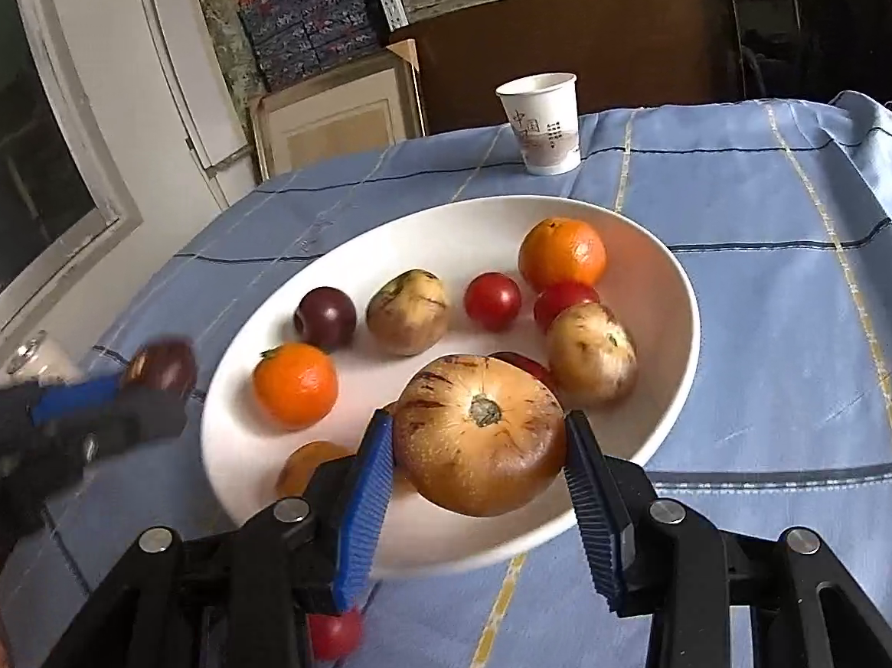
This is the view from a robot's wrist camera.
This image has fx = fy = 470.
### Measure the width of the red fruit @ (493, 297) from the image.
approximately 0.030 m

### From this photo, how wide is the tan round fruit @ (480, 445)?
approximately 0.043 m

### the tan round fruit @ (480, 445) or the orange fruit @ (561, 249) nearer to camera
the tan round fruit

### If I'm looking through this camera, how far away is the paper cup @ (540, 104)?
approximately 0.377 m

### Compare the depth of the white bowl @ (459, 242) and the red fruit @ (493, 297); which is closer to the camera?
the red fruit

